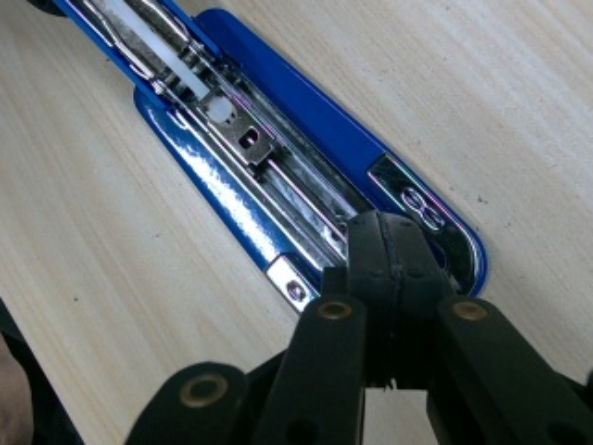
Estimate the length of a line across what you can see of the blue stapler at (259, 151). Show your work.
Real span ≈ 5.4 cm
Edge pixels: (209, 202), (321, 91)
Span in pixels = √((321 − 209)² + (202 − 91)²) = 158 px
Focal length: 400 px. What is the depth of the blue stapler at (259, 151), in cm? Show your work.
Distance = focal length × real span / span in pixels = 400 × 5.4 / 158 = 13.7 cm
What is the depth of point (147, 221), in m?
0.148
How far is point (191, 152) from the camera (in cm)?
14.1
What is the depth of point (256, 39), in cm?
14.0
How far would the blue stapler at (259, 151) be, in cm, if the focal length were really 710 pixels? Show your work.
Distance = focal length × real span / span in pixels = 710 × 5.4 / 158 = 24.3 cm
